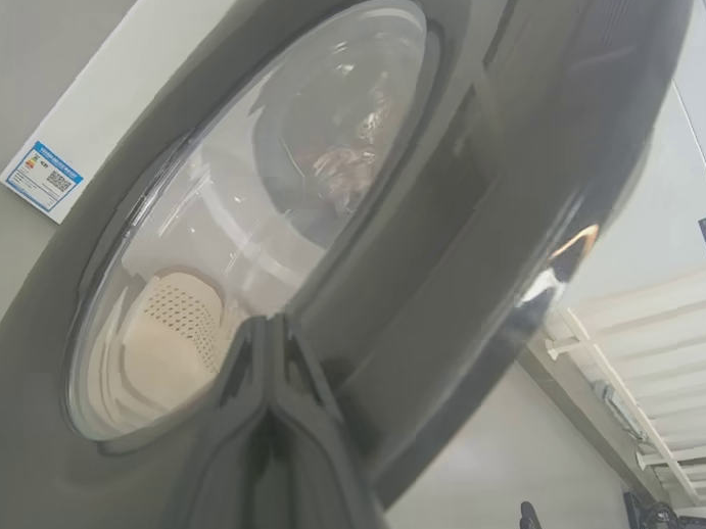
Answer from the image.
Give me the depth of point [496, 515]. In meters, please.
Approximately 1.36 m.
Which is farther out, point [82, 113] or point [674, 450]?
Point [674, 450].
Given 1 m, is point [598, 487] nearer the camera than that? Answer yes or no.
No.
